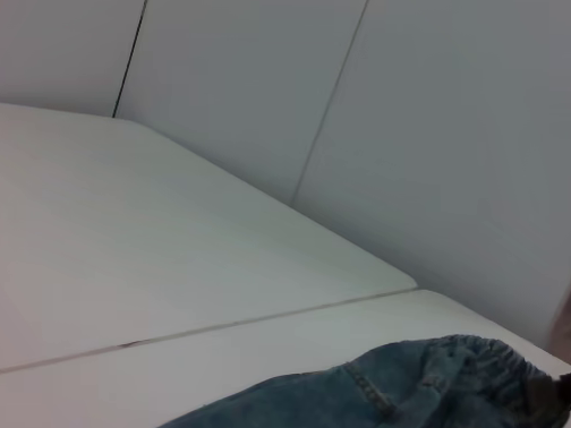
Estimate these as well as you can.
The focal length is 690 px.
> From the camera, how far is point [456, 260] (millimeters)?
about 869 mm
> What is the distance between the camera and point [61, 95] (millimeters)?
about 1049 mm
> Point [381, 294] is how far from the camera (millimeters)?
about 745 mm
